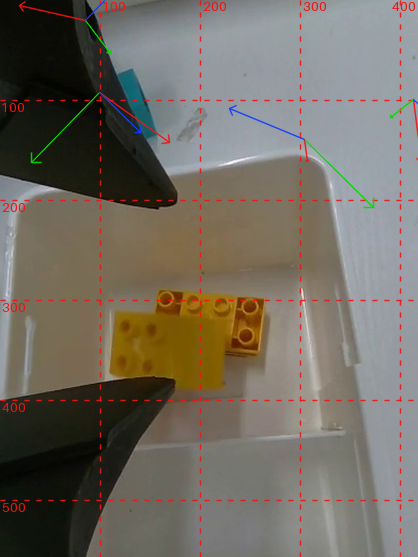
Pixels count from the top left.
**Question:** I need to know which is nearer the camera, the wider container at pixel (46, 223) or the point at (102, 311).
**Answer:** The wider container at pixel (46, 223).

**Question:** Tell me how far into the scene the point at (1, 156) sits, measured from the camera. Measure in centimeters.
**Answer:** 10.6 cm.

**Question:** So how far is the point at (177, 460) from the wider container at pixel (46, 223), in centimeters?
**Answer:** 14.0 cm.

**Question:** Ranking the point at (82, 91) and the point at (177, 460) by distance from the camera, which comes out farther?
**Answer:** The point at (177, 460).

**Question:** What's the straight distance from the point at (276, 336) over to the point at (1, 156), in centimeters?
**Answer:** 17.4 cm.

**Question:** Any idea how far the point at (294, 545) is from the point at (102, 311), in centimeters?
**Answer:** 16.8 cm.

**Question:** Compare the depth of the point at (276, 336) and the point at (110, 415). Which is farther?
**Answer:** The point at (276, 336).

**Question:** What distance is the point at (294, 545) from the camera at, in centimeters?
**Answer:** 20.2 cm.

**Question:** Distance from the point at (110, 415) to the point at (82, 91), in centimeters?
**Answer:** 6.7 cm.

